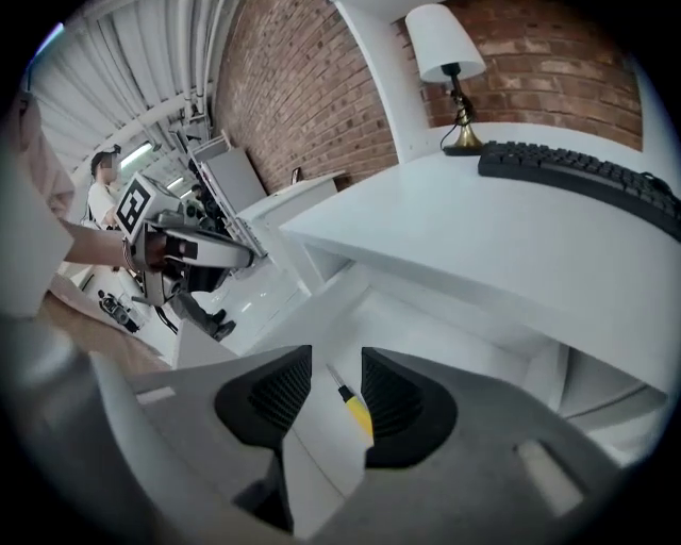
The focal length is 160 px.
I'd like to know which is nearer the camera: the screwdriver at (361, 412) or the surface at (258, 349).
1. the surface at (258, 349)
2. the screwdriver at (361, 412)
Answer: 2
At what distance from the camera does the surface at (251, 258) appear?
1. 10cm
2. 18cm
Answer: 2
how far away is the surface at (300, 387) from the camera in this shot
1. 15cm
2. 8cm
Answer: 2
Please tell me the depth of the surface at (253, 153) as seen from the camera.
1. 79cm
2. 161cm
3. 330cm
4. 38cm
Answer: 2
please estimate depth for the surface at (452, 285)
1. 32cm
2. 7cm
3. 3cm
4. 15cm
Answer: 2
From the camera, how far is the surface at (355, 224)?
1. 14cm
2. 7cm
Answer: 1
